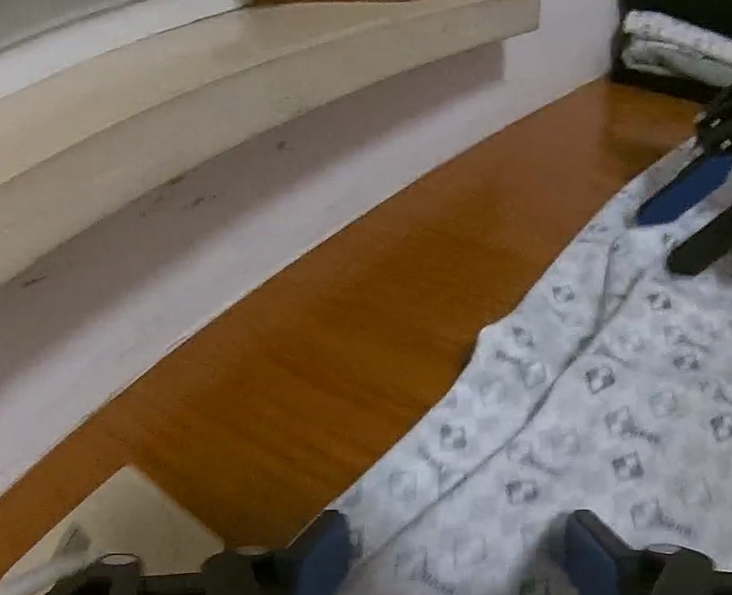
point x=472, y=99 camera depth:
40.2 cm
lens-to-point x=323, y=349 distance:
24.9 cm
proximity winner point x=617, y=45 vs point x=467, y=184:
Point x=467, y=184
